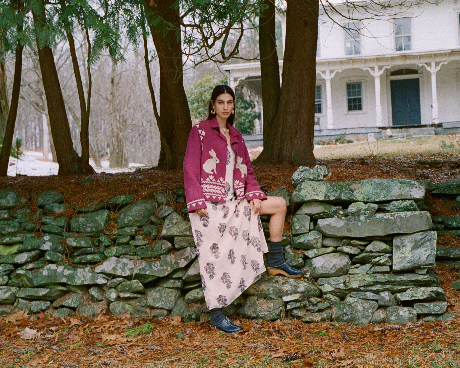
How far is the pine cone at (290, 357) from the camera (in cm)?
294.7
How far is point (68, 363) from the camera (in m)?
2.984
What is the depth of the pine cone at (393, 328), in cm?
341.8
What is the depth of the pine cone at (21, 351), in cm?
324.4
